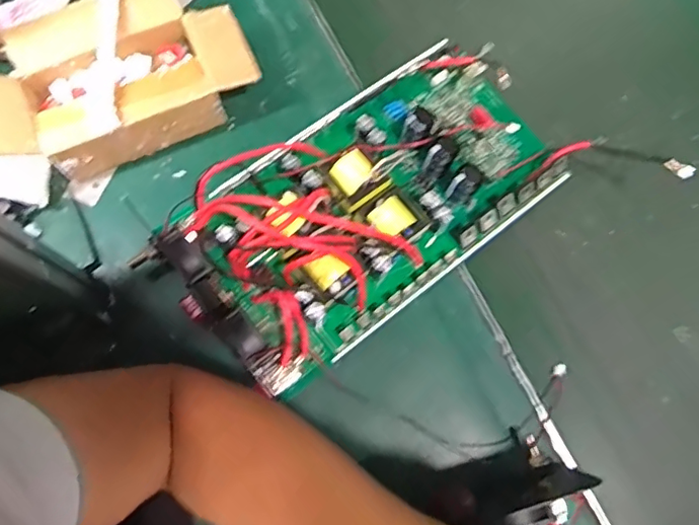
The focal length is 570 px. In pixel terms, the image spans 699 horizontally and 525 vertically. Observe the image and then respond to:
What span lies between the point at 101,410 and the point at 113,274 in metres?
0.183

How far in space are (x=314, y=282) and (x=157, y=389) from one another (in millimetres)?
151

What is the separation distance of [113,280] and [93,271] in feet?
0.067

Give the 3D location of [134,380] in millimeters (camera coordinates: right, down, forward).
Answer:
(-132, 72, 345)

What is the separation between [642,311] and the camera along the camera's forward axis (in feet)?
1.705

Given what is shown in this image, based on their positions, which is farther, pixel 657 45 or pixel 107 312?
pixel 657 45

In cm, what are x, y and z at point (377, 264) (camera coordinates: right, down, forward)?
(2.3, 0.1, 46.0)

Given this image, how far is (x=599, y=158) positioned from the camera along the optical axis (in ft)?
1.740

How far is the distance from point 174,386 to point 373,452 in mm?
177

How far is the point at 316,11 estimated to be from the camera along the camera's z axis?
569 millimetres

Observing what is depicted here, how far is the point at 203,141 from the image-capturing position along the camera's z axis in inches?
20.45

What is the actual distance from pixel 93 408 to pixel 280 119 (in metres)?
0.307

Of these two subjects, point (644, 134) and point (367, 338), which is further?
point (644, 134)

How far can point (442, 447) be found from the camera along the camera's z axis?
461 millimetres

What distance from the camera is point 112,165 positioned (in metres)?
0.500

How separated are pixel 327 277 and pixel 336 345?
60 mm

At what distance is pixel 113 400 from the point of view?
335 mm

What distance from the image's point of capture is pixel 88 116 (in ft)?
1.496

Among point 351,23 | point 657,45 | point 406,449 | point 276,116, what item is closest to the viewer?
point 406,449

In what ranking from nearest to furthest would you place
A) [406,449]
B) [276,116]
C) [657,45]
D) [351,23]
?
[406,449], [276,116], [657,45], [351,23]

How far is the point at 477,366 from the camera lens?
476mm

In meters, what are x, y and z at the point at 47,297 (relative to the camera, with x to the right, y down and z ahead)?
(-0.191, 0.022, 0.357)

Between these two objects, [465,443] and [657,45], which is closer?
[465,443]
